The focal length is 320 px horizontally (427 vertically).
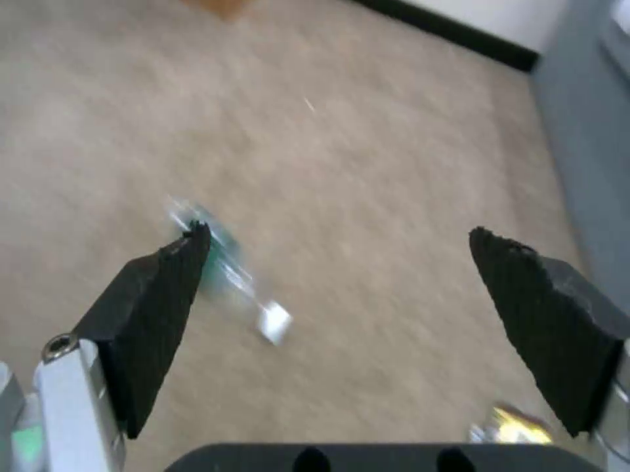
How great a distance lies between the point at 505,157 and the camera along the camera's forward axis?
0.672m

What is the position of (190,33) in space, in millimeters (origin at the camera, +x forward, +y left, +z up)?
(672, 264, 323)

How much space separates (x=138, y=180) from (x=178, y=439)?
0.278 m

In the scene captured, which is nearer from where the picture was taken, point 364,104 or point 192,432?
point 192,432

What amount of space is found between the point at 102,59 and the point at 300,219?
434 millimetres

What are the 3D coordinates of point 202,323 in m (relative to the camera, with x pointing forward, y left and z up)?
(0.362, 0.129, -0.075)

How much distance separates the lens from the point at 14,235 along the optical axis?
369 millimetres

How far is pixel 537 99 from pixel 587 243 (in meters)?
0.416

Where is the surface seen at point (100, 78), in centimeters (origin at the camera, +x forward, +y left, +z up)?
(54.0, 36.8, 20.2)

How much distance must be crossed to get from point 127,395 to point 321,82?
2.179 feet

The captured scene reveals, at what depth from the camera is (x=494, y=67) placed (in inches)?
35.40

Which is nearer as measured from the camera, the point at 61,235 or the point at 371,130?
the point at 61,235

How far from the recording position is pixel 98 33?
1.980 ft

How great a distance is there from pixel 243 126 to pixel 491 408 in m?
0.482

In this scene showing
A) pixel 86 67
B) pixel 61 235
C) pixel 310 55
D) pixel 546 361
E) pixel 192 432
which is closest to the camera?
pixel 546 361

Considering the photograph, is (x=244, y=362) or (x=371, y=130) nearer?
(x=244, y=362)

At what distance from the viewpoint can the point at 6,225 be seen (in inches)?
14.72

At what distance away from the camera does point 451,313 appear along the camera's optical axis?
17.29 inches

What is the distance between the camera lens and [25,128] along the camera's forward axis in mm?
453

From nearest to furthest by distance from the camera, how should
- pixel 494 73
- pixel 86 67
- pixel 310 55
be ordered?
pixel 86 67
pixel 310 55
pixel 494 73

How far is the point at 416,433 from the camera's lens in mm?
347

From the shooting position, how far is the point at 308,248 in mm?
447

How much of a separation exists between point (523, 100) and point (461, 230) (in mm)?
498
